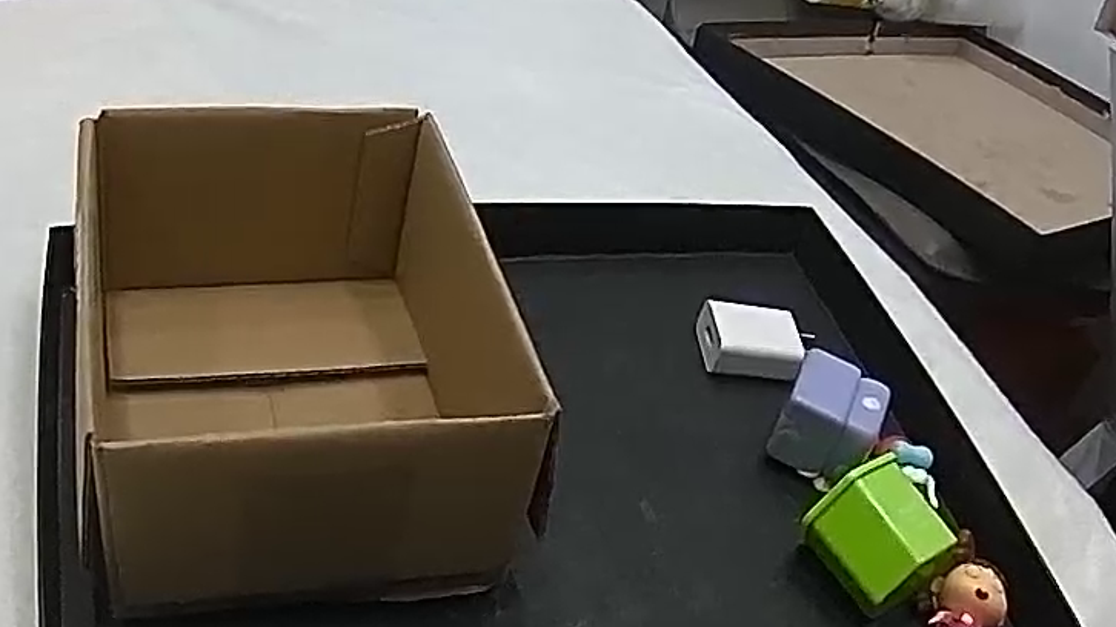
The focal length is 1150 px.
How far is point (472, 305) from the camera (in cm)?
45.8
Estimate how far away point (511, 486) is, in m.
0.386
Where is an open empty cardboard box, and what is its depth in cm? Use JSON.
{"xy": [289, 386], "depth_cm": 49.9}
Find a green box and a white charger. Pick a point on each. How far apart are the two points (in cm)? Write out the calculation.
Green box: pixel (881, 532), depth ≈ 44.4 cm
White charger: pixel (746, 335), depth ≈ 55.0 cm
Offset across the image ≈ 9.6 cm
Depth offset = 55.0 - 44.4 = 10.6 cm
Distance = √(offset across the image² + depth offset²) = √(9.6² + 10.6²) = 14.3 cm
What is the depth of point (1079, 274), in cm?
70.4
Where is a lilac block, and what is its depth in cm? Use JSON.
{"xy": [826, 411], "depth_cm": 48.9}
